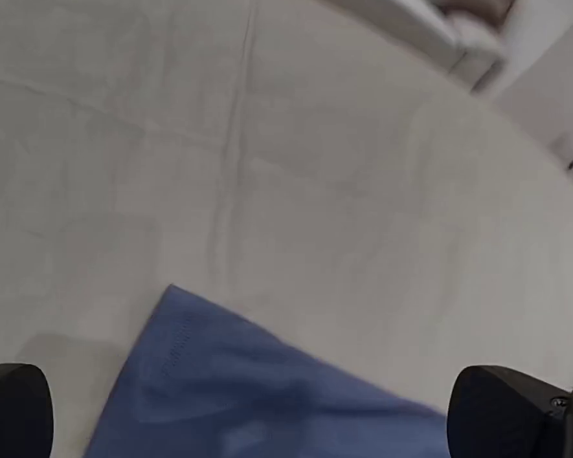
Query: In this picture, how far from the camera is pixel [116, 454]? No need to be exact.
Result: Somewhere near 12 cm.
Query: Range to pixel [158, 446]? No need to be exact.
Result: Looks like 13 cm.
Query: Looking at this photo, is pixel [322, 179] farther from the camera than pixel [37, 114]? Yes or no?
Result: yes
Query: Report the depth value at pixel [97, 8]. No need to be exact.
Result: 25 cm.
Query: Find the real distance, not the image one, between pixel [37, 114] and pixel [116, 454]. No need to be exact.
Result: Roughly 19 cm.
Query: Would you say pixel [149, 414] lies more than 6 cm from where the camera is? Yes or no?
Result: yes
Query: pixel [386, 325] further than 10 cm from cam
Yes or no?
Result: yes
